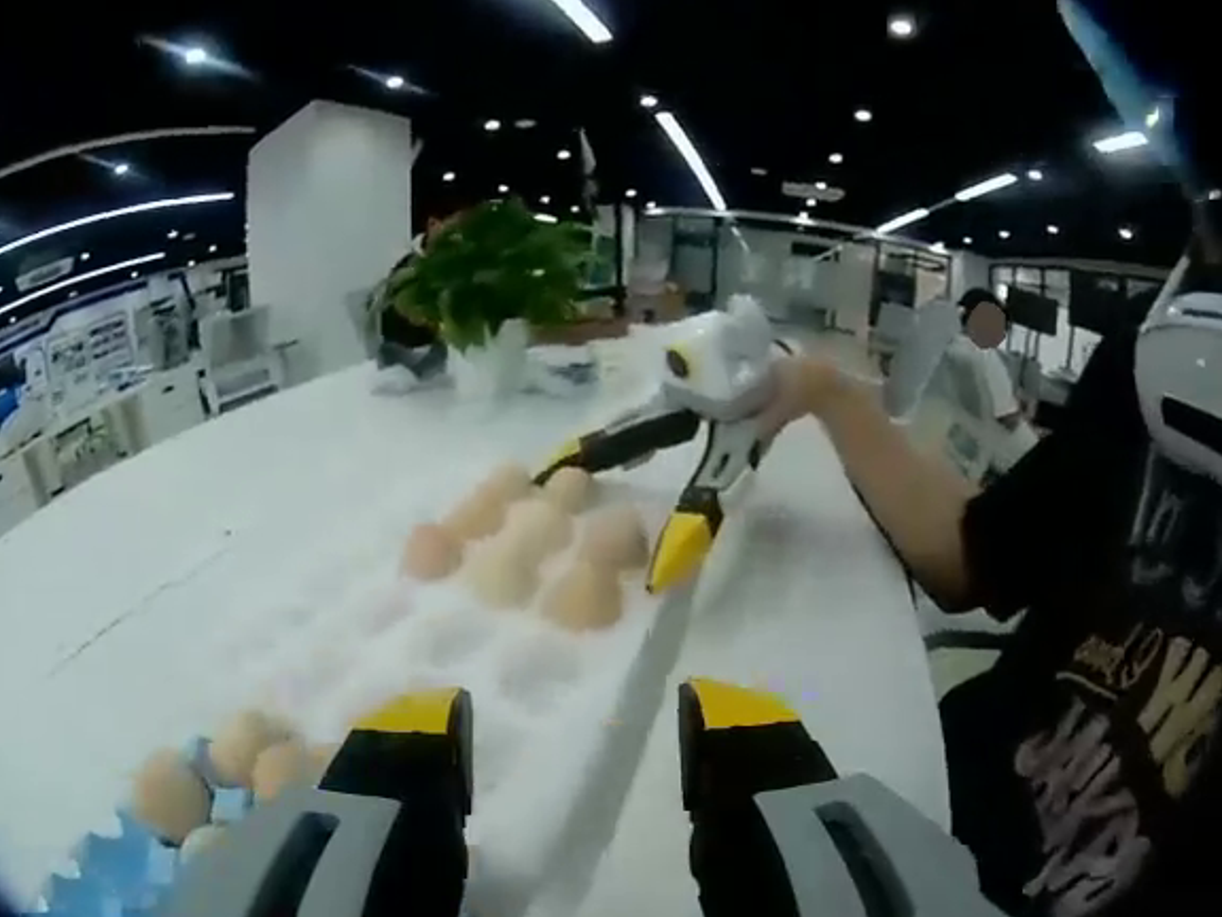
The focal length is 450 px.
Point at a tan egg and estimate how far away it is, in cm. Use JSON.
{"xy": [582, 599], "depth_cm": 22.5}
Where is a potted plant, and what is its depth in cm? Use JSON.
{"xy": [497, 274], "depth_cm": 62.3}
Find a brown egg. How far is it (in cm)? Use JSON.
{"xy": [431, 557], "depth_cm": 26.5}
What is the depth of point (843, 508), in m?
0.382
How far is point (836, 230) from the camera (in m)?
4.362
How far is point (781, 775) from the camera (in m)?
0.063
